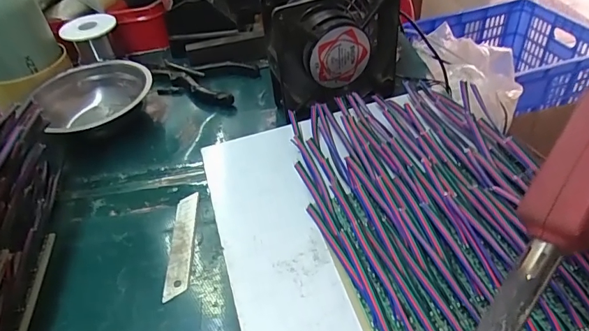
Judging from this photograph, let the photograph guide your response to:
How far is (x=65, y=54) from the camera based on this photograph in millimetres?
499

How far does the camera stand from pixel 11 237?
1.070ft

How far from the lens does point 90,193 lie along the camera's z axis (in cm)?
38.1

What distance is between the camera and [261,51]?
20.52 inches

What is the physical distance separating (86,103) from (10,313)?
249 mm

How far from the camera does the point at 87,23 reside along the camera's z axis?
0.503m

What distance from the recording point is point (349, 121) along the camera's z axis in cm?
33.9

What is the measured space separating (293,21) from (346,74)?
77 millimetres

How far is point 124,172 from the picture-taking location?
399mm

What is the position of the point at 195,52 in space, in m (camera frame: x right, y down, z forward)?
(-0.118, -0.134, 0.508)

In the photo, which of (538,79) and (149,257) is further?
(538,79)

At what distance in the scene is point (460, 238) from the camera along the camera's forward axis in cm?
26.9

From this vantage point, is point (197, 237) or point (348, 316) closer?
point (348, 316)

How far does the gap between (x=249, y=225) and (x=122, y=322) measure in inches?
4.24

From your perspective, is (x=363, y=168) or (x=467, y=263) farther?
(x=363, y=168)

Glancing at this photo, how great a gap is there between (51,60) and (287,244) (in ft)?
1.214

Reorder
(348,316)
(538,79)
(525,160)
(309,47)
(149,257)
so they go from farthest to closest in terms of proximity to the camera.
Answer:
(538,79), (309,47), (149,257), (525,160), (348,316)

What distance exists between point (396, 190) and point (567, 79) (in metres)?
1.080

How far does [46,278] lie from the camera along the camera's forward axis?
1.053 feet

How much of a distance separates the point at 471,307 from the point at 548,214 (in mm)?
83

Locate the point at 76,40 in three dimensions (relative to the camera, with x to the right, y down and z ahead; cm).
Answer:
(-24.8, -14.3, 48.7)

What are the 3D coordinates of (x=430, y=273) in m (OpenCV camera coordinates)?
(0.080, 0.064, 0.253)

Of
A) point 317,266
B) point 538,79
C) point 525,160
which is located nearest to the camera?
point 317,266
